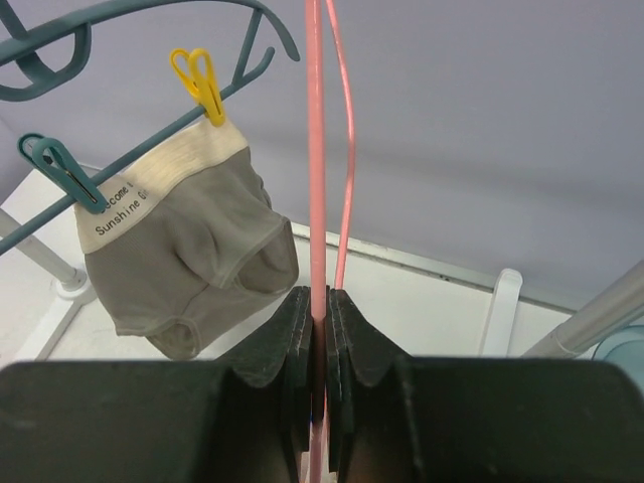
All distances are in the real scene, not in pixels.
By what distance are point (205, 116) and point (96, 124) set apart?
412mm

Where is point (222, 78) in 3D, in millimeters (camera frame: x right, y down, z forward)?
(-109, -181, 444)

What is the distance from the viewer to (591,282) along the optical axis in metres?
0.532

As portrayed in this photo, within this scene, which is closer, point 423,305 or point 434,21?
point 434,21

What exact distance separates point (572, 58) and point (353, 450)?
0.355 meters

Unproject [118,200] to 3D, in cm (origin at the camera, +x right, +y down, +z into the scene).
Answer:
(-13.5, -2.6, 26.4)

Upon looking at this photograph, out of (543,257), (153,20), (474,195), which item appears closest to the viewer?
(153,20)

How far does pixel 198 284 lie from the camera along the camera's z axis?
350 mm

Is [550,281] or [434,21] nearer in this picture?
[434,21]

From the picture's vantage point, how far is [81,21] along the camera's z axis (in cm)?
19.2

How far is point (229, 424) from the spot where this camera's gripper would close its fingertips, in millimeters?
116

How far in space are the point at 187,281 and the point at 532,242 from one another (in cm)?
41.7

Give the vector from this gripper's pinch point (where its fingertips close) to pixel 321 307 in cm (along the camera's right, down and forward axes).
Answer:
(0.3, 0.0, -3.9)

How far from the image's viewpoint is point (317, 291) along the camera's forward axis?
4.32 inches

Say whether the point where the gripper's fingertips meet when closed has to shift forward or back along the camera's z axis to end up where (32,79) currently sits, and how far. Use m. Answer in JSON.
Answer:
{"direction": "forward", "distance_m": 0.037}

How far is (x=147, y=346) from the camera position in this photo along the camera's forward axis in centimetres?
55.2

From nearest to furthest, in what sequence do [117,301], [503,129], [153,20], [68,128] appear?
[117,301] → [503,129] → [153,20] → [68,128]

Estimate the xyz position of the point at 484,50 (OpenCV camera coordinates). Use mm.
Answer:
(134, -155, 321)

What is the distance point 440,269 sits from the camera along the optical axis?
0.596m

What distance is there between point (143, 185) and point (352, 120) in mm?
236

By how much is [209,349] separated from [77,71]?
0.417 meters

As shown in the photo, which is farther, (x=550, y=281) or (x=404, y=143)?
(x=550, y=281)

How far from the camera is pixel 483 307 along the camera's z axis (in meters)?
0.557

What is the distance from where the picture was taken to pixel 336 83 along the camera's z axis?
0.393 metres

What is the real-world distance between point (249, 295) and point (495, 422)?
1.289 feet

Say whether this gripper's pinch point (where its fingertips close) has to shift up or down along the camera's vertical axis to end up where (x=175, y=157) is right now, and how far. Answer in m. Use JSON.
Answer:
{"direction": "up", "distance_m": 0.079}

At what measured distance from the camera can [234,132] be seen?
316mm
